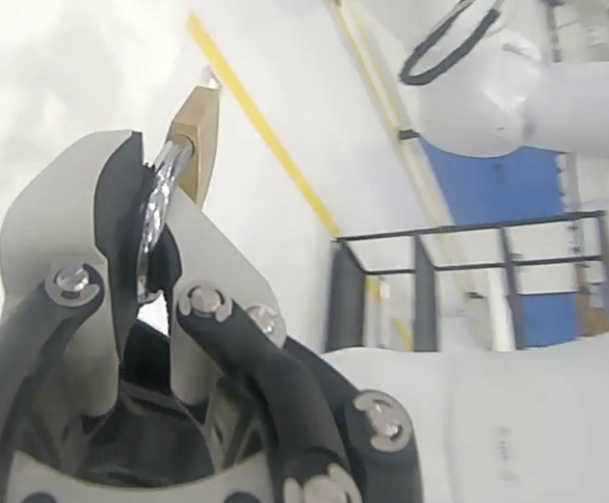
Input: The surface at x=41, y=53 vs the surface at x=340, y=154: is the first one nearer the camera? (Y/N)
Output: Y
Input: how much further back is the surface at x=313, y=102 compared to the surface at x=44, y=77
Output: 245.0 centimetres
Input: Tell me the distance between the camera and the surface at x=308, y=301.
Output: 240.5 centimetres
Input: Does the surface at x=20, y=181 lie farther from the camera than the surface at x=81, y=15? (Y/N)
Output: N
Input: Any idea how far the surface at x=41, y=53 is from the surface at x=313, y=102?
Output: 255.3 centimetres
